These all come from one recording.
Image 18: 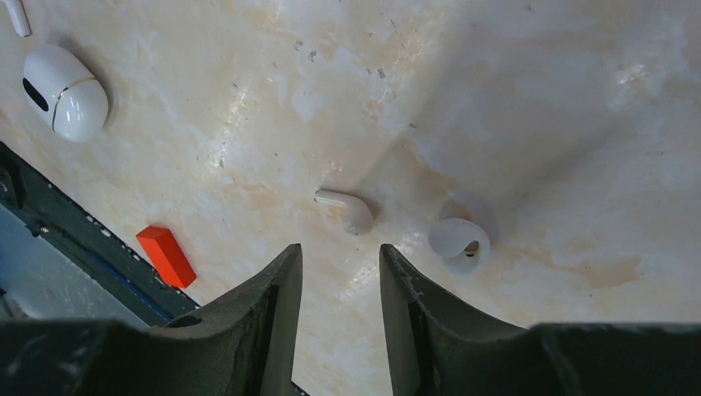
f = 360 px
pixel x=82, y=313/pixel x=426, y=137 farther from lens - Pixel x=82, y=313
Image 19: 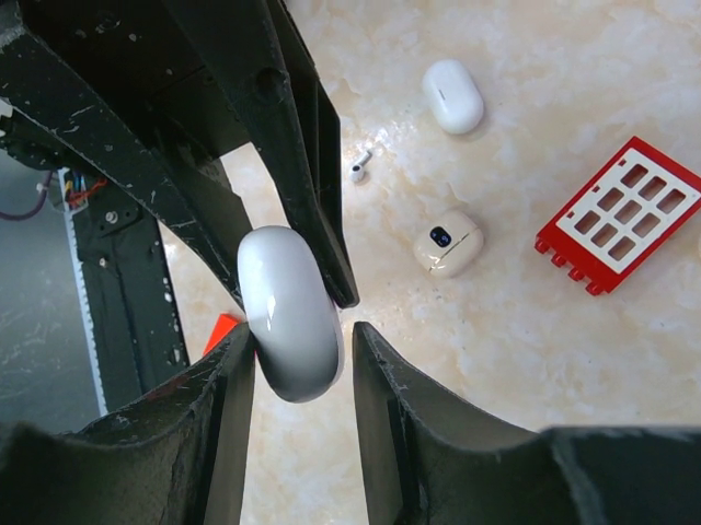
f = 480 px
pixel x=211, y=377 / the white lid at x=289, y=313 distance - 3.5cm
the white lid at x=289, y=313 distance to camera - 12.6cm
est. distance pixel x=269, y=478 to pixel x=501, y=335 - 25.4cm
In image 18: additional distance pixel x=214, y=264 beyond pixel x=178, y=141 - 6.2cm
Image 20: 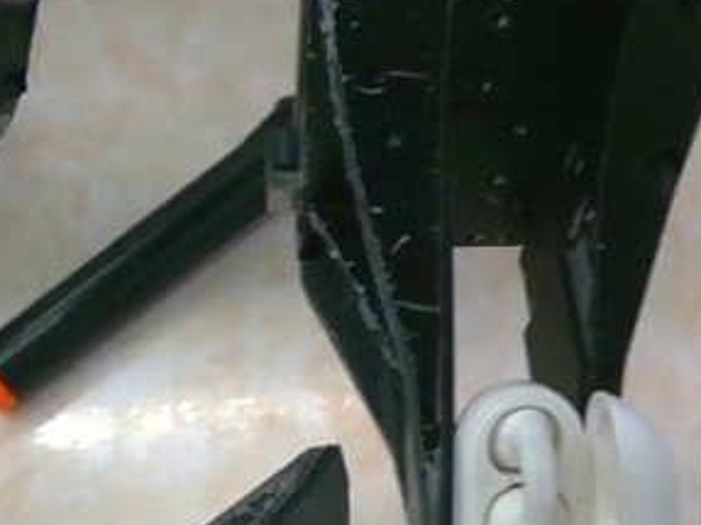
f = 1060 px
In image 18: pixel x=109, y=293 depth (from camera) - 39.5cm
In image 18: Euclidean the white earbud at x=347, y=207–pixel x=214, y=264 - 14.3cm
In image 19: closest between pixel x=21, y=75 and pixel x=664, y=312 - Pixel x=21, y=75
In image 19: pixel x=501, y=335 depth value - 39.2cm
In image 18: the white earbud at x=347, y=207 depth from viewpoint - 16.8cm
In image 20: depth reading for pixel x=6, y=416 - 54.8cm
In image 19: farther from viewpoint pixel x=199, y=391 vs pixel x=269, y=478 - Pixel x=269, y=478
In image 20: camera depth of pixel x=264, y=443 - 53.5cm
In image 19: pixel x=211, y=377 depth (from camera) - 9.5cm
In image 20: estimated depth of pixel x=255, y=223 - 59.9cm
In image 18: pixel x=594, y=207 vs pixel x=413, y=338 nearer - Pixel x=413, y=338
